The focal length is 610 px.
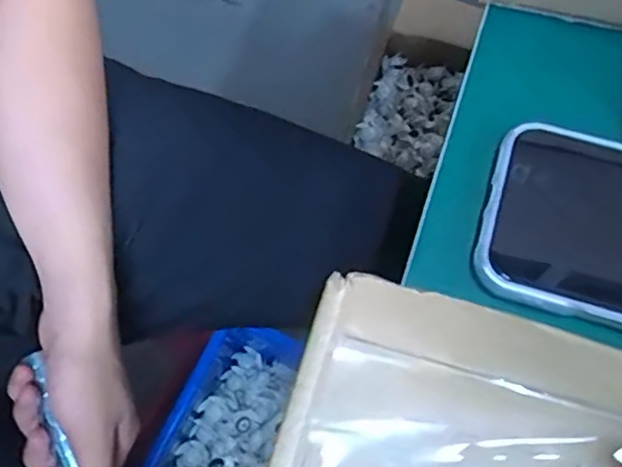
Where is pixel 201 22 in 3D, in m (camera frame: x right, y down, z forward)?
(-0.237, -0.457, 1.309)

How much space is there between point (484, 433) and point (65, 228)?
10.99 inches

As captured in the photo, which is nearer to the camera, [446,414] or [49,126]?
[446,414]

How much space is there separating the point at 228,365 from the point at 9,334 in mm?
535

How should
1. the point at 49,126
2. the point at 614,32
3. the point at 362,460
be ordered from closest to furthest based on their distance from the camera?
the point at 362,460
the point at 614,32
the point at 49,126

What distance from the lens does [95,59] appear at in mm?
391

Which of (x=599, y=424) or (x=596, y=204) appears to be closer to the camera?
(x=599, y=424)

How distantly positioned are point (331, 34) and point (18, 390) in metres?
1.013

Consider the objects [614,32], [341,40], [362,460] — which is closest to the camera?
[362,460]

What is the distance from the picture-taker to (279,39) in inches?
50.60

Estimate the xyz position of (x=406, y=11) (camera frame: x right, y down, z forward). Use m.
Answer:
(0.181, -0.423, 1.162)

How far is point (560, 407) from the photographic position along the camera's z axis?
0.770 ft

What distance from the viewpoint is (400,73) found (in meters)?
1.063

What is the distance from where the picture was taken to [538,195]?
1.353 ft

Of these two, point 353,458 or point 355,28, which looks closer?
point 353,458

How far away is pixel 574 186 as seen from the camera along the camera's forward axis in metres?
0.396

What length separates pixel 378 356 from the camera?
240 millimetres

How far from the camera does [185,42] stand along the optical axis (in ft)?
4.408

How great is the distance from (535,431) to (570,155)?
20.7 centimetres

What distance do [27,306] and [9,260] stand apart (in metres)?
0.034

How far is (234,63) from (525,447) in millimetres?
1191

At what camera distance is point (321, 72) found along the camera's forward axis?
3.986 feet

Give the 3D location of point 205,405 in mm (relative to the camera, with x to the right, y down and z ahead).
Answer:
(-149, 244, 858)
